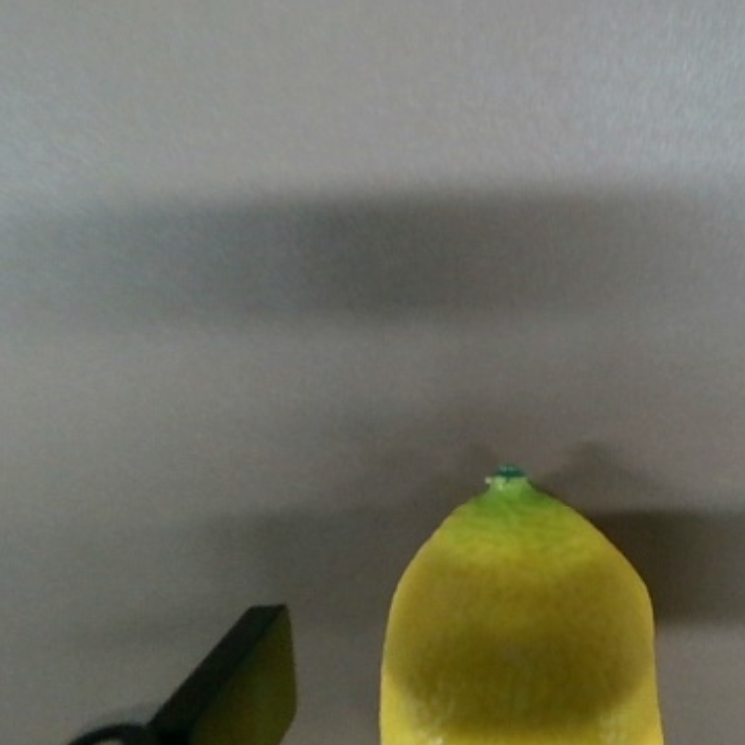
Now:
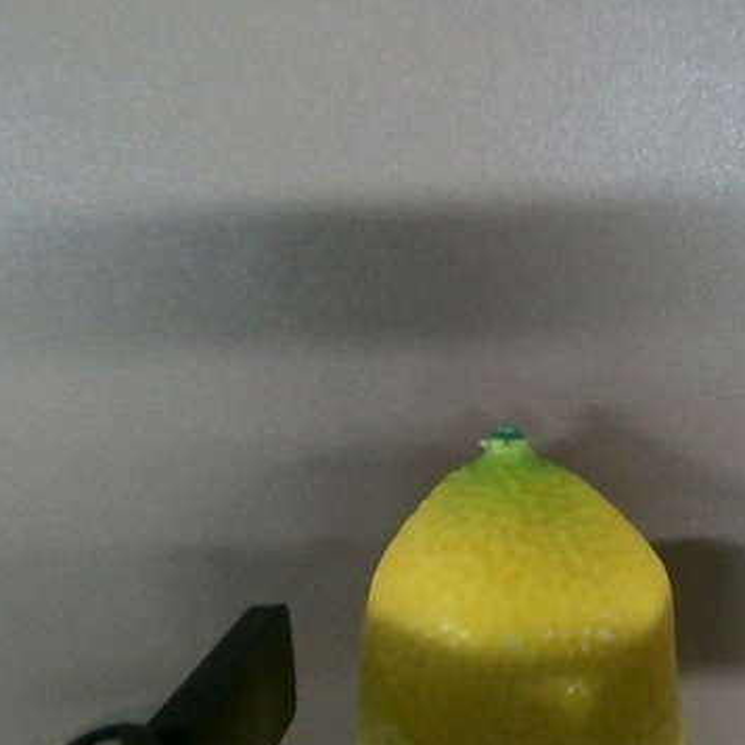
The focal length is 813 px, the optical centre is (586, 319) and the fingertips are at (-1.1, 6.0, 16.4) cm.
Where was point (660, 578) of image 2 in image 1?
[642, 598]
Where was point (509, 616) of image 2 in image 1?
[510, 631]
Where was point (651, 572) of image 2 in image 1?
[635, 593]
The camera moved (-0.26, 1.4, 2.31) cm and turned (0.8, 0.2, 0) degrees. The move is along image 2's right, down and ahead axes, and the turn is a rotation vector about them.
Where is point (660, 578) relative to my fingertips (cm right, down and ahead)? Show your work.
In image 1: (642, 598)
Lens distortion: small
With the camera's turn undone = (642, 598) rotated by (-0.8, -0.2, 0) degrees = (639, 611)
Parallax in y = 611 − 578 = 33 px
Pixels from centre = 611 − 319 = 292 px
Depth = (focal length × move down − pixels from centre × move ahead) / parallax = (813 × 1.4 − 292 × 2.31) / 33 = (1138.2 − 674.52) / 33 = 463.68 / 33 = 14.1 cm
Right of the camera = (x − centre x) × depth / focal length = (660 − 586) × 14.1 / 813 = 1.3 cm
Down from the camera = (y − centre y) × depth / focal length = (578 − 319) × 14.1 / 813 = 4.5 cm
From the fingertips = (right, down, depth) − fingertips = (1.3, 4.5, 14.1) − (-1.1, 6.0, 16.4) = (2.4, -1.5, -2.3) cm
Between the fingers? maybe
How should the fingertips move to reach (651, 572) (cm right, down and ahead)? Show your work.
In image 1: (635, 593)
Lens distortion: small
With the camera's turn undone = (635, 593) rotated by (-0.8, -0.2, 0) degrees = (632, 606)
Parallax in y = 606 − 572 = 34 px
Pixels from centre = 606 − 319 = 287 px
Depth = (focal length × move down − pixels from centre × move ahead) / parallax = (813 × 1.4 − 287 × 2.31) / 34 = (1138.2 − 662.97) / 34 = 475.23 / 34 = 14.0 cm
Right of the camera = (x − centre x) × depth / focal length = (651 − 586) × 14.0 / 813 = 1.1 cm
Down from the camera = (y − centre y) × depth / focal length = (572 − 319) × 14.0 / 813 = 4.4 cm
From the fingertips = (right, down, depth) − fingertips = (1.1, 4.4, 14.0) − (-1.1, 6.0, 16.4) = (2.2, -1.6, -2.4) cm
Between the fingers? no
